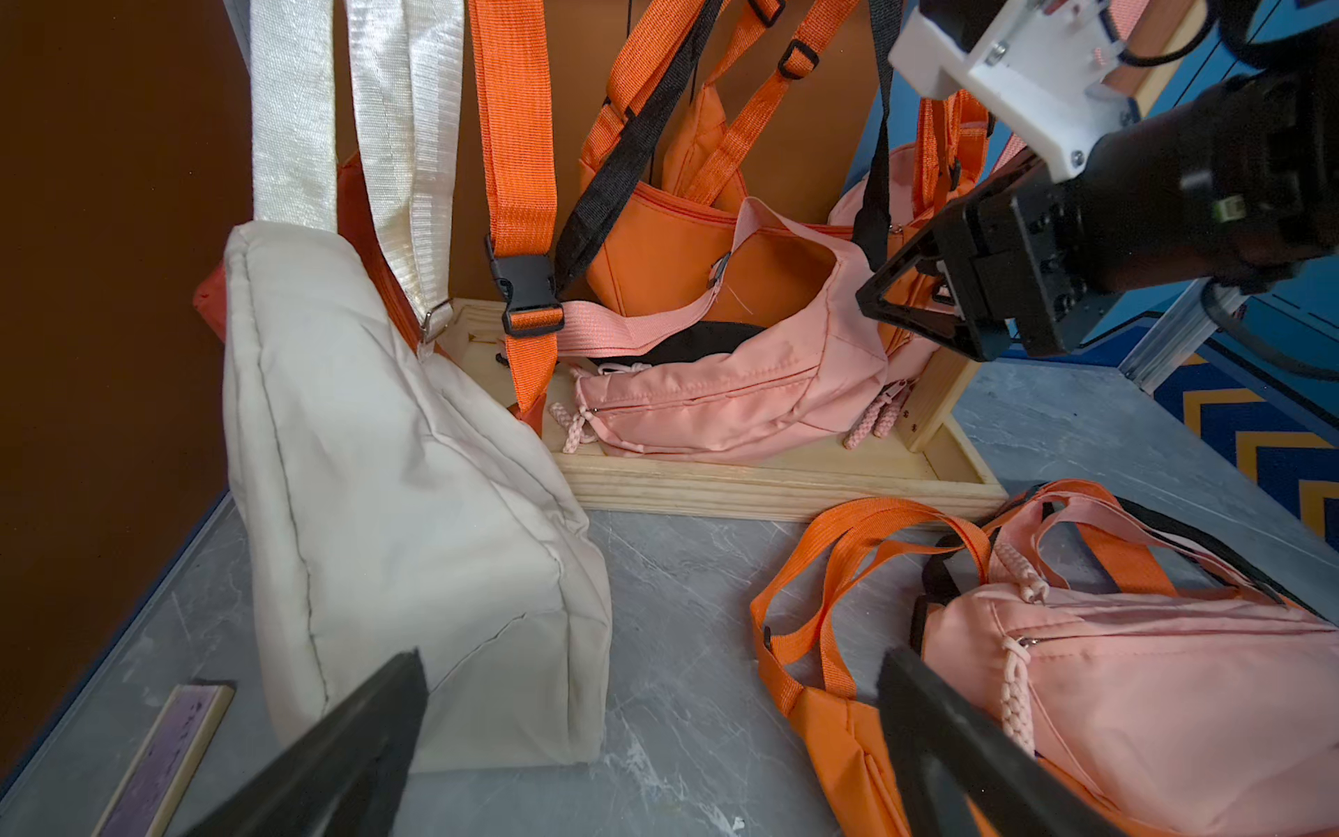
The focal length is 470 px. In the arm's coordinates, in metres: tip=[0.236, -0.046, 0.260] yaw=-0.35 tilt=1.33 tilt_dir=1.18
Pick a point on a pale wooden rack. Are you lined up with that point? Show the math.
Pale wooden rack: at (761, 485)
Spot straight below the gripper: below the picture
Error right in the picture ≈ 0.124 m
Error up in the picture ≈ 0.234 m
Picture right, in the arm's axes = (cos(yaw), sin(yaw)) = (cos(-0.35), sin(-0.35)) = (0.939, -0.343)
Picture up, in the arm's axes = (-sin(yaw), cos(yaw)) = (0.343, 0.939)
Move = error right × picture right + error up × picture up = 0.124 × (0.939, -0.343) + 0.234 × (0.343, 0.939) = (0.197, 0.177) m
Goal = tip + move = (0.236, -0.046) + (0.197, 0.177) = (0.433, 0.131) m
Distance to move = √(0.197² + 0.177²) = 0.265 m
Lined up (within 0.02 m)? 0.265 ≥ 0.02, so no
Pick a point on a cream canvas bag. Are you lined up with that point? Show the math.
Cream canvas bag: at (405, 471)
Spot straight below the gripper: below the picture
Error right in the picture ≈ -0.088 m
Error up in the picture ≈ 0.081 m
Picture right, in the arm's axes = (cos(yaw), sin(yaw)) = (cos(-0.35), sin(-0.35)) = (0.939, -0.343)
Picture up, in the arm's axes = (-sin(yaw), cos(yaw)) = (0.343, 0.939)
Move = error right × picture right + error up × picture up = -0.088 × (0.939, -0.343) + 0.081 × (0.343, 0.939) = (-0.055, 0.106) m
Goal = tip + move = (0.236, -0.046) + (-0.055, 0.106) = (0.181, 0.060) m
Distance to move = √((-0.055)² + 0.106²) = 0.119 m
Lined up (within 0.02 m)? 0.119 ≥ 0.02, so no
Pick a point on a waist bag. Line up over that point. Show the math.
Waist bag: at (724, 391)
Spot straight below the gripper: below the picture
Error right in the picture ≈ 0.068 m
Error up in the picture ≈ 0.233 m
Picture right, in the arm's axes = (cos(yaw), sin(yaw)) = (cos(-0.35), sin(-0.35)) = (0.939, -0.343)
Picture up, in the arm's axes = (-sin(yaw), cos(yaw)) = (0.343, 0.939)
Move = error right × picture right + error up × picture up = 0.068 × (0.939, -0.343) + 0.233 × (0.343, 0.939) = (0.144, 0.195) m
Goal = tip + move = (0.236, -0.046) + (0.144, 0.195) = (0.380, 0.149) m
Distance to move = √(0.144² + 0.195²) = 0.242 m
Lined up before the move (within 0.02 m)? 0.242 ≥ 0.02, so no
